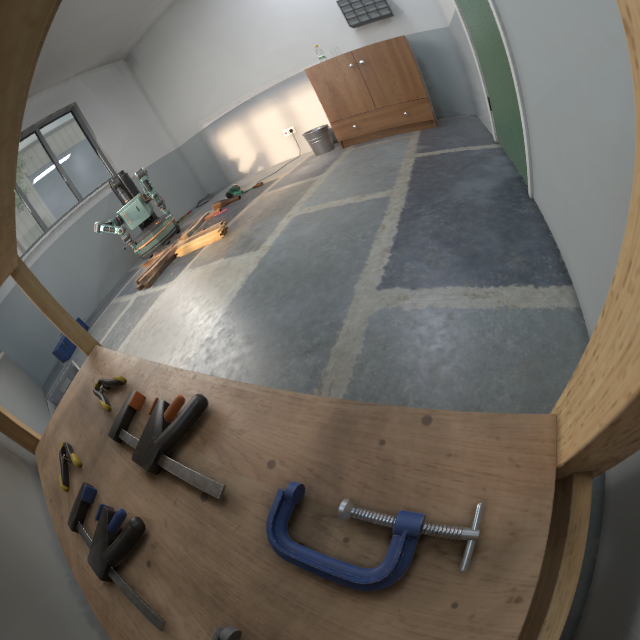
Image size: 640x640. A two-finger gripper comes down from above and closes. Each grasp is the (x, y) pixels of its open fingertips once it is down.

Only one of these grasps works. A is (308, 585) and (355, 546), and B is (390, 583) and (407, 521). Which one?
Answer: A

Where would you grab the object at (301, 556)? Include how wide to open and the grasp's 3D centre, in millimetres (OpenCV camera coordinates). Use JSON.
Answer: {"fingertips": [[348, 597], [360, 553]], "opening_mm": 45, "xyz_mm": [30, 220, 174]}

